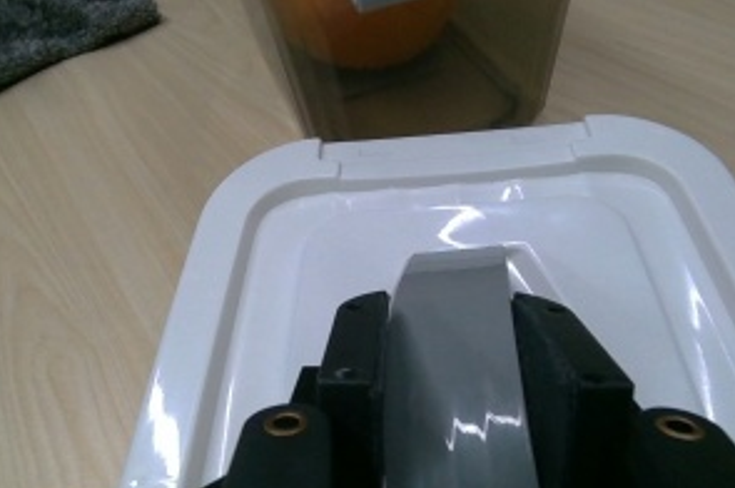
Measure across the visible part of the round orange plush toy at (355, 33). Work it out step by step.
Physical size: about 6.3 cm
Edge pixels: (285, 33), (439, 33)
Apparent size = 439 - 285 = 154 px
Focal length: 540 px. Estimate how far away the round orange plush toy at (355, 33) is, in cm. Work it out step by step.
Depth = focal length * physical size / apparent size = 540 * 6.3 / 154 = 22.1 cm
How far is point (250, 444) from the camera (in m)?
0.06
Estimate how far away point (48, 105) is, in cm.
35.1
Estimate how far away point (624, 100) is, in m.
0.29
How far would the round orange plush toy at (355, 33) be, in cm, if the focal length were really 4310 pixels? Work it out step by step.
Depth = focal length * physical size / apparent size = 4310 * 6.3 / 154 = 176.3 cm
